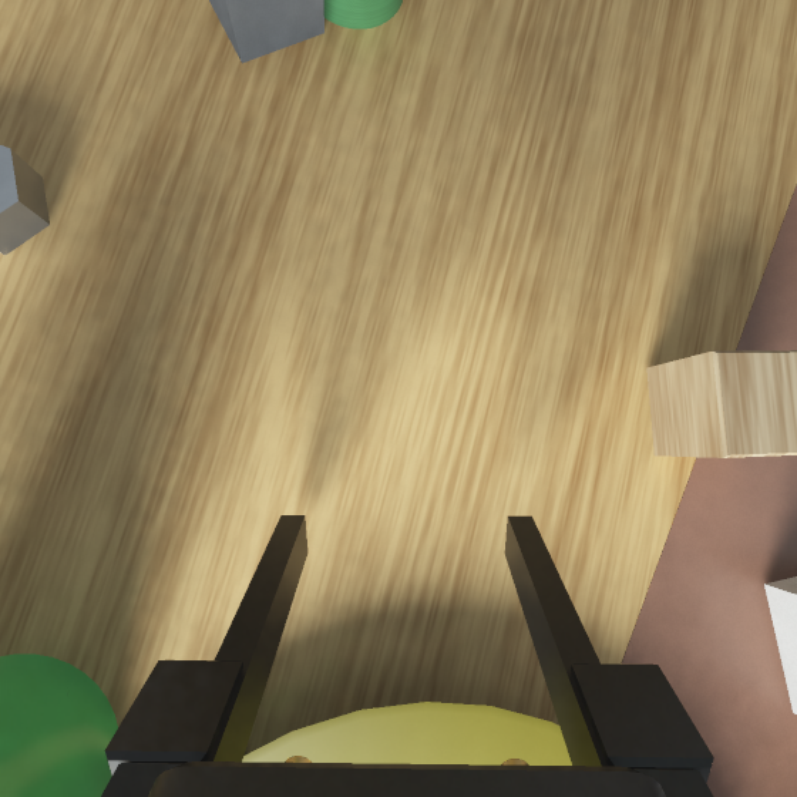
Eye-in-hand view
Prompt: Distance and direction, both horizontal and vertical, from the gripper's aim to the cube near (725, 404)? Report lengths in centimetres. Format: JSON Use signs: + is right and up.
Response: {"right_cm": 10.7, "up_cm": 4.2}

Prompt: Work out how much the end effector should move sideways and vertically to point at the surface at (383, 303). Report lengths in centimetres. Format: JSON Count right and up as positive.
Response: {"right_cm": -0.9, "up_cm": 7.1}

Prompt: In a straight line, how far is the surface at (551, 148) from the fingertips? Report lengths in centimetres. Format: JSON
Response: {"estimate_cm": 17.0}

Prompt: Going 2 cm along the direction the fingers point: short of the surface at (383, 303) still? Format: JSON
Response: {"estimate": true}

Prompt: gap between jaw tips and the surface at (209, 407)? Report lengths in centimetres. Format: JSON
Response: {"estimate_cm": 8.5}

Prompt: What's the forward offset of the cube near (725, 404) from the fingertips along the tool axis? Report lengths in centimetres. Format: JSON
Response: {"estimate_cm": 1.4}

